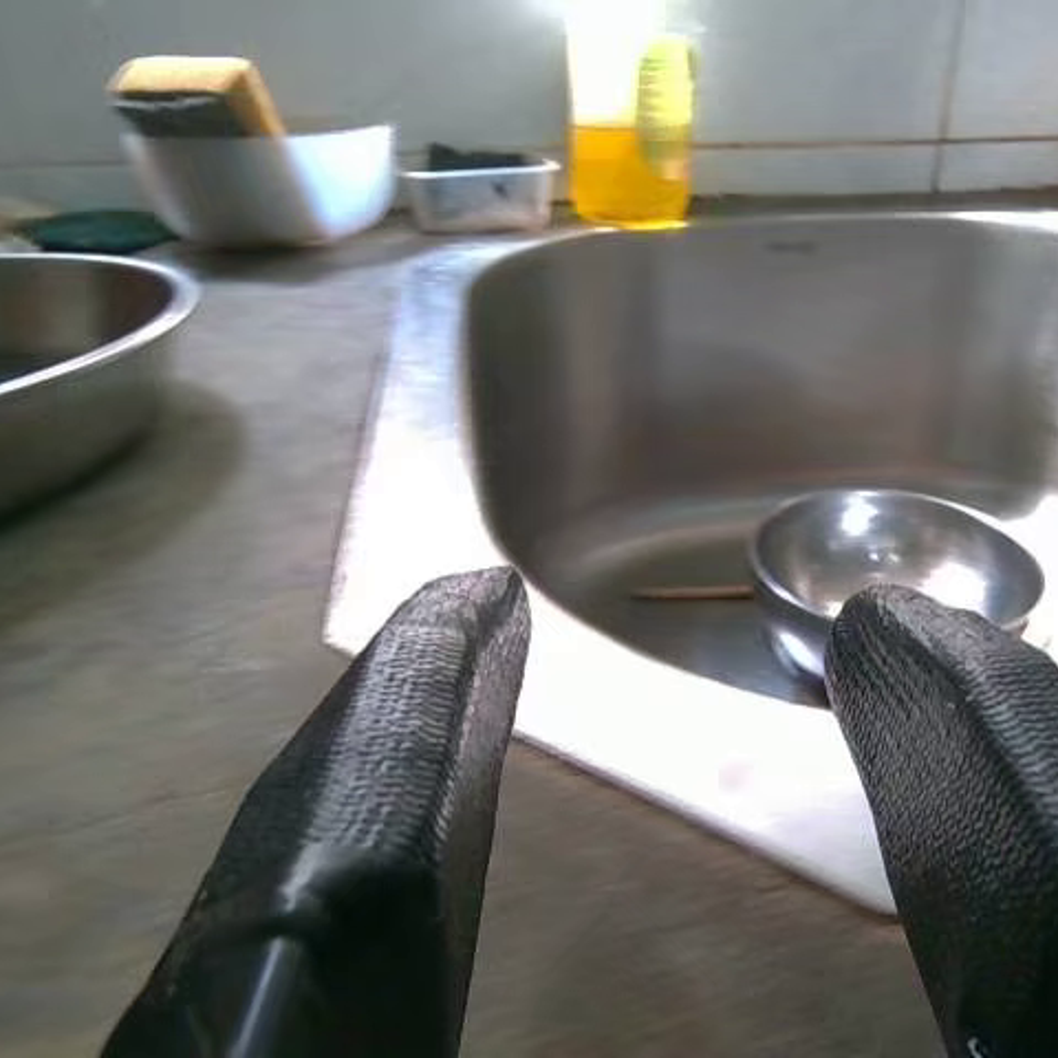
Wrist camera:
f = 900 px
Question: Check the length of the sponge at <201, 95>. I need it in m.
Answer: It's about 0.074m long.

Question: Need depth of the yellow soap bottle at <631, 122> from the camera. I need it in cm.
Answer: Its depth is about 48.5cm.

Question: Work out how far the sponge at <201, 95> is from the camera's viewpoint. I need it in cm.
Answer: Maybe 39.9cm.

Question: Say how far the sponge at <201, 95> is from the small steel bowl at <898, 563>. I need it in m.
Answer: I get 0.409m.

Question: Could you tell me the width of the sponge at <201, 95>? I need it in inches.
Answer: 1.3in, roughly.

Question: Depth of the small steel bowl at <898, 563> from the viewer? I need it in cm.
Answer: I'd say 48.3cm.

